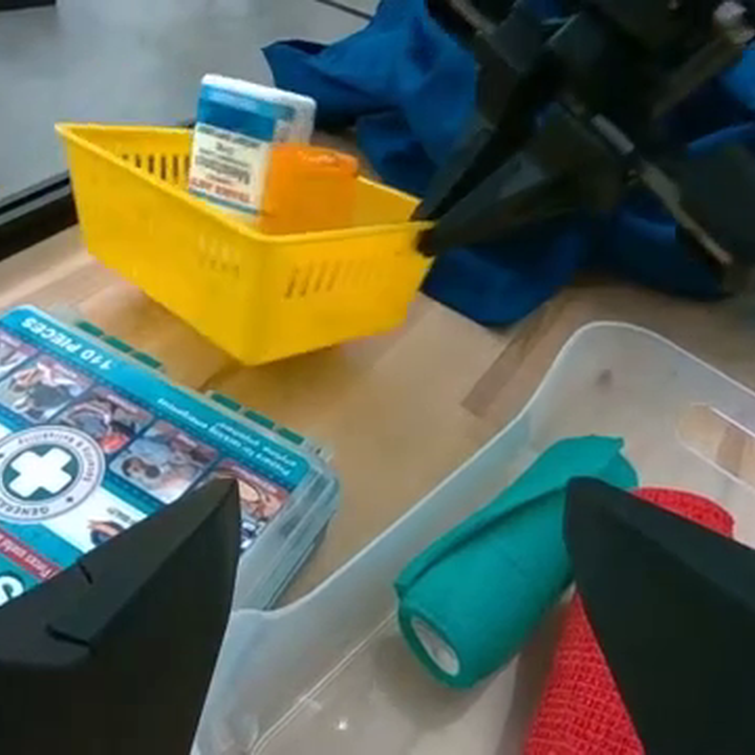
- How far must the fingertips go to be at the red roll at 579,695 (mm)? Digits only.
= 121
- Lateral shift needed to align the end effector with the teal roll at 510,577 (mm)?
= 39 to the right
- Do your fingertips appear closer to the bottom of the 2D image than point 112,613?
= no
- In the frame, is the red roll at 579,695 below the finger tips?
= yes
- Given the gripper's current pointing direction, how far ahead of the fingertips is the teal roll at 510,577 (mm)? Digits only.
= 74
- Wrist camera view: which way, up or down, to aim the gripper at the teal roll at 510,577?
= down
